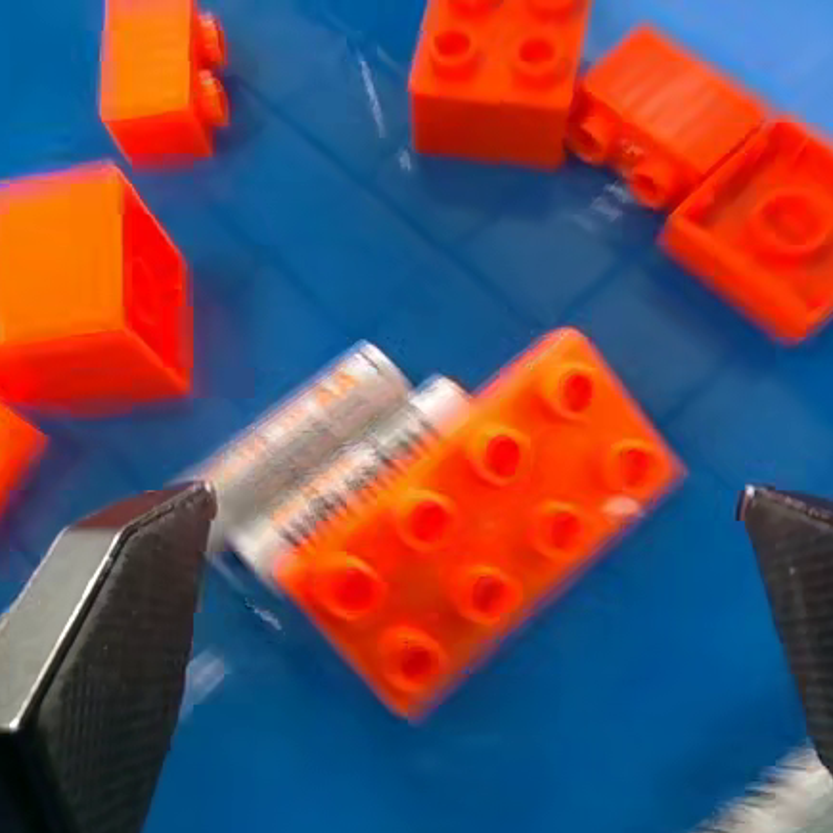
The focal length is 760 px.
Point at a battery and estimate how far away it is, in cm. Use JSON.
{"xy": [439, 403], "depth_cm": 12.5}
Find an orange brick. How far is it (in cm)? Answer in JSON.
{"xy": [418, 583], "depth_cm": 11.6}
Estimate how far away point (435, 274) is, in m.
0.152
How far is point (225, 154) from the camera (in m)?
0.167
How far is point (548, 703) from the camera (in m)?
0.122
